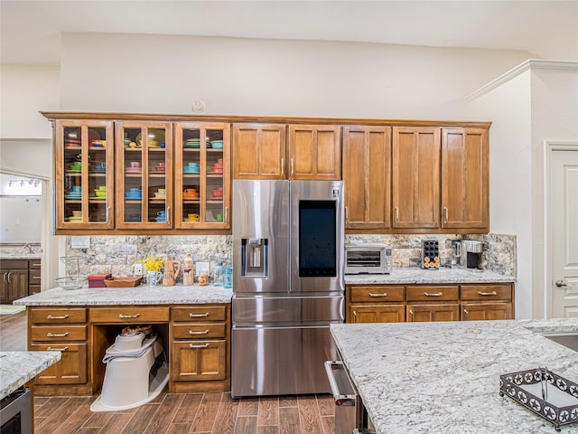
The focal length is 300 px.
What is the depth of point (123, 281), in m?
2.98
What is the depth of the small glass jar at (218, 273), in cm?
315.6
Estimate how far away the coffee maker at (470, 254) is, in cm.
335.7
